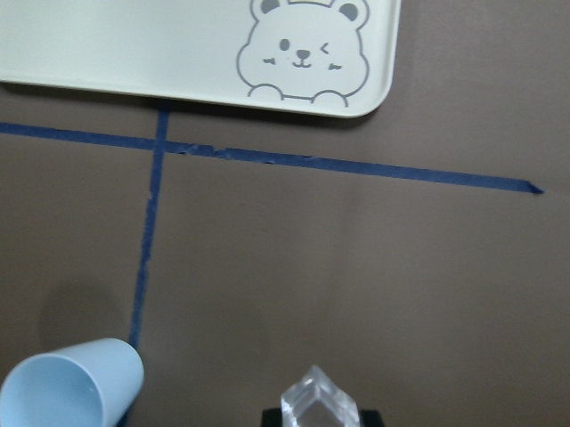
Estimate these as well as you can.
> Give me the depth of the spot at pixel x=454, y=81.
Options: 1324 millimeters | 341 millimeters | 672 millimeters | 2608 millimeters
341 millimeters
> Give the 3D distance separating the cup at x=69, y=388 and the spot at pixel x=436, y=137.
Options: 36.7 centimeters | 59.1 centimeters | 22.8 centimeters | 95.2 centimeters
36.7 centimeters
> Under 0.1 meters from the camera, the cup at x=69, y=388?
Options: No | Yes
No
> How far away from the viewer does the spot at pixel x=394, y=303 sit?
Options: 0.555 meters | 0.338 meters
0.338 meters
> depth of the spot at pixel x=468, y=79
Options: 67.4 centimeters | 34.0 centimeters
34.0 centimeters
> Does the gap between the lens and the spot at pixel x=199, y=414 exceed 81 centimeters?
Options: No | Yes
No
